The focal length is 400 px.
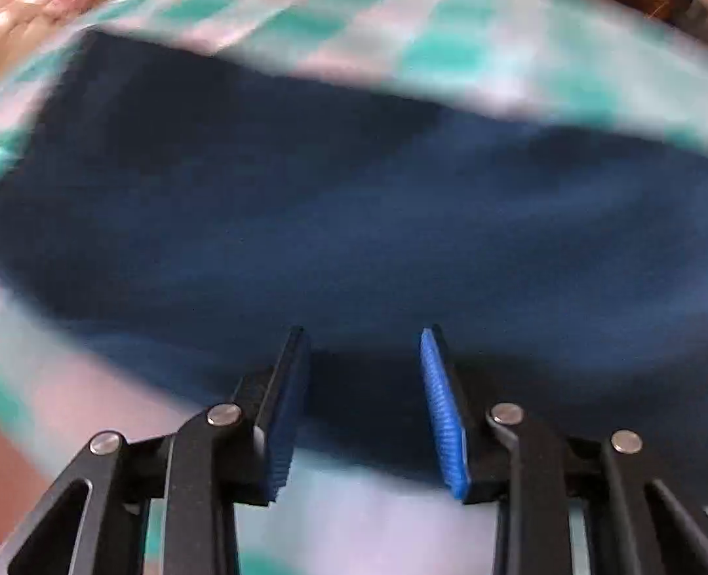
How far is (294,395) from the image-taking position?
0.312 feet

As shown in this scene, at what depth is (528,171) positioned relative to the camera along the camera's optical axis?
0.177 meters

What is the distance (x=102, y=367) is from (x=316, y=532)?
9.7 centimetres

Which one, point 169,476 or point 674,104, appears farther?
point 674,104

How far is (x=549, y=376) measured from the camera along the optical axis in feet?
0.429

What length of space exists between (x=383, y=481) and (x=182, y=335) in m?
0.086

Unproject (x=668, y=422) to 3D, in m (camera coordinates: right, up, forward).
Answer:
(0.120, -0.057, 0.115)

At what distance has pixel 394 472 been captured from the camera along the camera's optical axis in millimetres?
122

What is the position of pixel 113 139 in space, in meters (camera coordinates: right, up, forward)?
(-0.122, 0.070, 0.166)

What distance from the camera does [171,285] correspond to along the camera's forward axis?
0.146 metres

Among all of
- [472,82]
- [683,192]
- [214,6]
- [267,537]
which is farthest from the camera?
[214,6]

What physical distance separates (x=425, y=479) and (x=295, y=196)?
12.2cm

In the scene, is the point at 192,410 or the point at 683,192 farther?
the point at 683,192

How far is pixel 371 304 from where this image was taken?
0.476ft

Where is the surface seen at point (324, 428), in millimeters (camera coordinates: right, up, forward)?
(-10, -46, 126)

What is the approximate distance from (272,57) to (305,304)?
194mm

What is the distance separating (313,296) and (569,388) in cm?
9.9

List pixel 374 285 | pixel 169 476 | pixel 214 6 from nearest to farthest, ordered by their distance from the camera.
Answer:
pixel 169 476
pixel 374 285
pixel 214 6

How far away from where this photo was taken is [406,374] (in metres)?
0.132

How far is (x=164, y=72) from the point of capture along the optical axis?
180 millimetres

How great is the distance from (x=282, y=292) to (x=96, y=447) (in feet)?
0.304

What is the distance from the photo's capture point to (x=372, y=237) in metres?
0.159

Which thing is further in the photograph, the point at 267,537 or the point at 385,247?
the point at 385,247
